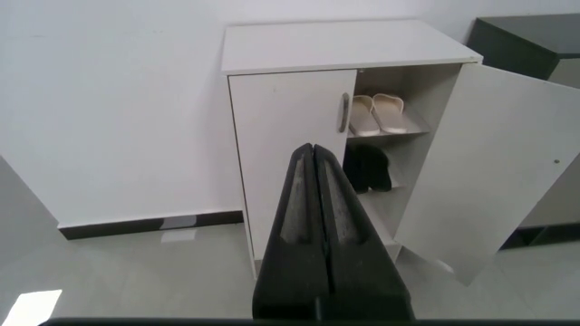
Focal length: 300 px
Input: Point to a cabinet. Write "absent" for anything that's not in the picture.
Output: (x=344, y=45)
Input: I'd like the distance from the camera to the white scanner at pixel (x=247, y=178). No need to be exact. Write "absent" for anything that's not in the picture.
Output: absent
